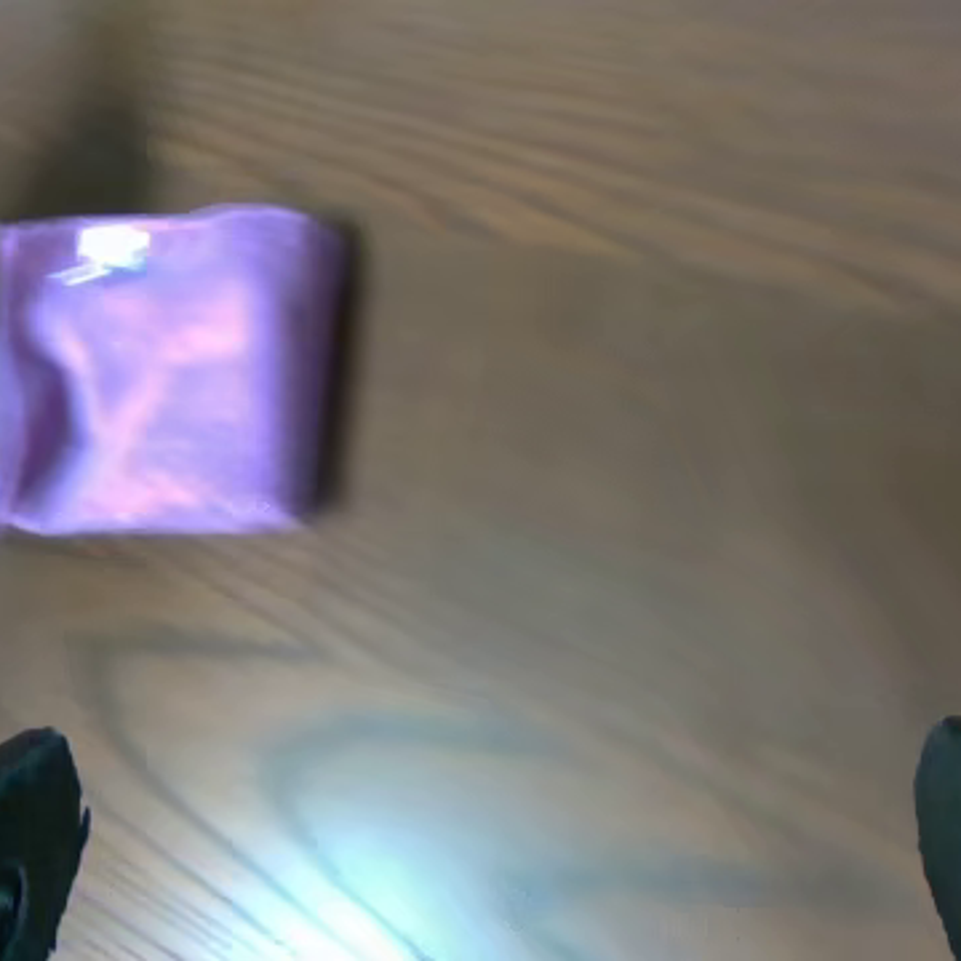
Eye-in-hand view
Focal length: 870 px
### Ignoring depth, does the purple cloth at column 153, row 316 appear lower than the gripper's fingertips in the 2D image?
no

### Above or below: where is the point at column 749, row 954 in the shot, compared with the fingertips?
below

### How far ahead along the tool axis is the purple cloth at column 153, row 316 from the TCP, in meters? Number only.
0.262

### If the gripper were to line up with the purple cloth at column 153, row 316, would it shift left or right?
left

